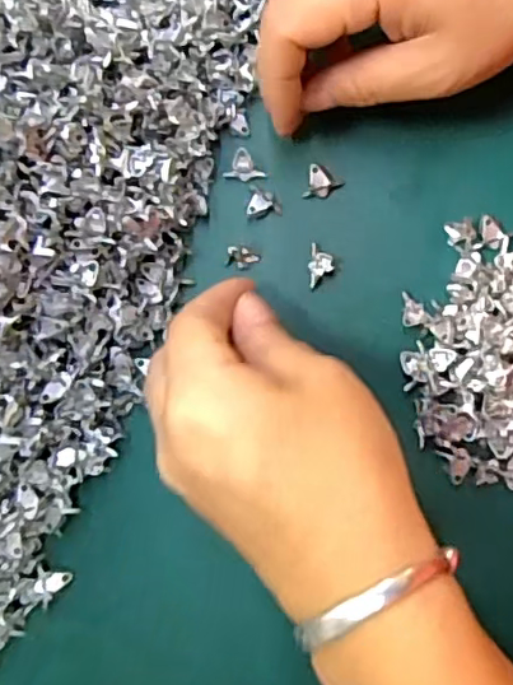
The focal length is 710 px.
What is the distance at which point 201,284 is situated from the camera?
0.973 feet

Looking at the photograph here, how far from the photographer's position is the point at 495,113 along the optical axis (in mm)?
288

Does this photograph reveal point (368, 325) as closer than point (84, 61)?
No

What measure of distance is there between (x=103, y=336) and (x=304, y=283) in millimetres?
83

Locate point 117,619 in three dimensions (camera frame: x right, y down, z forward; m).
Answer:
(-0.052, 0.103, 0.294)

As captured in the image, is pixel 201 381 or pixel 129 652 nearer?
pixel 201 381

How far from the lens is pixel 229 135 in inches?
11.69

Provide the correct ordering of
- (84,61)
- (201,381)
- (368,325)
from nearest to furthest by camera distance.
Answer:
(201,381) < (84,61) < (368,325)

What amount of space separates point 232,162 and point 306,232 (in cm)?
4.5

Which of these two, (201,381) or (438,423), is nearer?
(201,381)

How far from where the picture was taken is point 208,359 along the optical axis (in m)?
0.23

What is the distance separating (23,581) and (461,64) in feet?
0.81

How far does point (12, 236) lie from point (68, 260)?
23mm

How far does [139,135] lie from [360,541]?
0.571ft

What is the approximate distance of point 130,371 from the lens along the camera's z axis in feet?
0.96

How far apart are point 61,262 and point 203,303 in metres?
0.06

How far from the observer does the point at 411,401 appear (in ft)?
0.92

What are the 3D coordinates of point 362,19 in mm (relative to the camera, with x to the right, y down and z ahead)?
(35, -108, 221)

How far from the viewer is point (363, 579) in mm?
200

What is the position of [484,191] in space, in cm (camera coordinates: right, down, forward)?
(9.6, -6.4, 28.6)

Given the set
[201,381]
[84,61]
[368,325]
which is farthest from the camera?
[368,325]

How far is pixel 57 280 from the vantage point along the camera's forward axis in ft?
0.90

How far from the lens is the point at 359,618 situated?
202 mm
